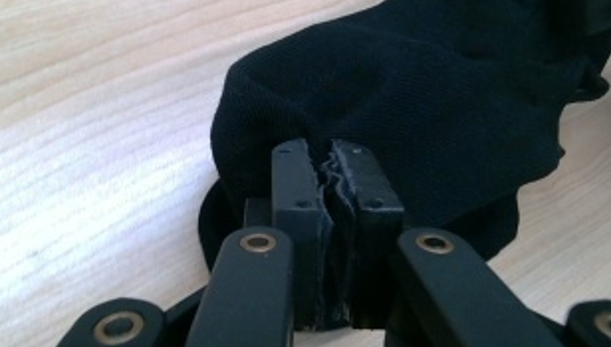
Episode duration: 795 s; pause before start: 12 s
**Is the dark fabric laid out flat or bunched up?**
Bunched up

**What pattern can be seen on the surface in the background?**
It has a pale wood grain with soft streaks running across it.

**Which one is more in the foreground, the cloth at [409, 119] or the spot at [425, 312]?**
the spot at [425, 312]

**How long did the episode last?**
795 s

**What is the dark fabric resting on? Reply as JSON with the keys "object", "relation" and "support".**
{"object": "dark fabric", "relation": "on", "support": "light wooden surface"}

